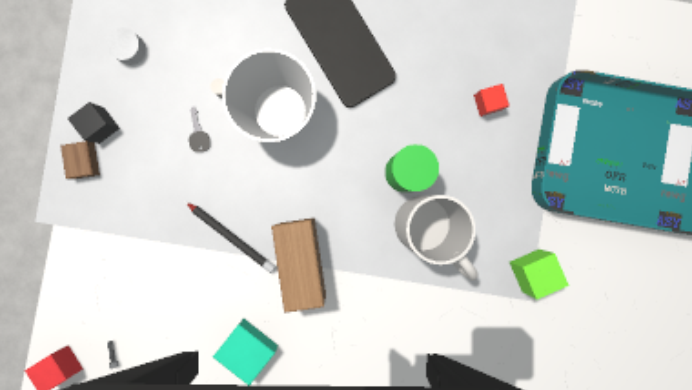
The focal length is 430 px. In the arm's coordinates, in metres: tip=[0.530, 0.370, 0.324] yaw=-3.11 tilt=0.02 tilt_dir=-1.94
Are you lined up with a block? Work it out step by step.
Block: at (299, 265)
Where the gripper would land: (334, 244)
Error right in the image ≈ -0.033 m
Error up in the image ≈ -0.015 m
Image right, in the arm's axes = (cos(yaw), sin(yaw)) = (cos(-3.11), sin(-3.11)) = (-1.000, -0.032)
Image up, in the arm's axes = (-sin(yaw), cos(yaw)) = (0.032, -1.000)
Move = error right · image right + error up · image up = -0.033 · (-1.000, -0.032) + (-0.015) · (0.032, -1.000) = (0.033, 0.016) m
Goal = tip + move = (0.530, 0.370) + (0.033, 0.016) = (0.563, 0.386) m
Distance to move = √(0.033² + 0.016²) = 0.037 m
Lined up (within 0.02 m)? 0.037 ≥ 0.02, so no
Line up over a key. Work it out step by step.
Key: at (199, 135)
Where the gripper would land: (334, 244)
Error right in the image ≈ -0.156 m
Error up in the image ≈ 0.123 m
Image right, in the arm's axes = (cos(yaw), sin(yaw)) = (cos(-3.11), sin(-3.11)) = (-1.000, -0.032)
Image up, in the arm's axes = (-sin(yaw), cos(yaw)) = (0.032, -1.000)
Move = error right · image right + error up · image up = -0.156 · (-1.000, -0.032) + 0.123 · (0.032, -1.000) = (0.160, -0.118) m
Goal = tip + move = (0.530, 0.370) + (0.160, -0.118) = (0.690, 0.252) m
Distance to move = √(0.160² + (-0.118)²) = 0.199 m
Lined up to begin with (within 0.02 m)? 0.199 ≥ 0.02, so no
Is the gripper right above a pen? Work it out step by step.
Pen: at (232, 237)
Where the gripper would land: (334, 244)
Error right in the image ≈ -0.115 m
Error up in the image ≈ 0.008 m
Image right, in the arm's axes = (cos(yaw), sin(yaw)) = (cos(-3.11), sin(-3.11)) = (-1.000, -0.032)
Image up, in the arm's axes = (-sin(yaw), cos(yaw)) = (0.032, -1.000)
Move = error right · image right + error up · image up = -0.115 · (-1.000, -0.032) + 0.008 · (0.032, -1.000) = (0.115, -0.004) m
Goal = tip + move = (0.530, 0.370) + (0.115, -0.004) = (0.645, 0.366) m
Distance to move = √(0.115² + (-0.004)²) = 0.115 m
Lined up (within 0.02 m)? 0.115 ≥ 0.02, so no
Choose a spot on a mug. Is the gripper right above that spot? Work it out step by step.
Mug: at (437, 230)
Where the gripper would land: (334, 244)
Error right in the image ≈ 0.120 m
Error up in the image ≈ 0.019 m
Image right, in the arm's axes = (cos(yaw), sin(yaw)) = (cos(-3.11), sin(-3.11)) = (-1.000, -0.032)
Image up, in the arm's axes = (-sin(yaw), cos(yaw)) = (0.032, -1.000)
Move = error right · image right + error up · image up = 0.120 · (-1.000, -0.032) + 0.019 · (0.032, -1.000) = (-0.119, -0.023) m
Goal = tip + move = (0.530, 0.370) + (-0.119, -0.023) = (0.411, 0.347) m
Distance to move = √((-0.119)² + (-0.023)²) = 0.121 m
Lined up (within 0.02 m)? 0.121 ≥ 0.02, so no
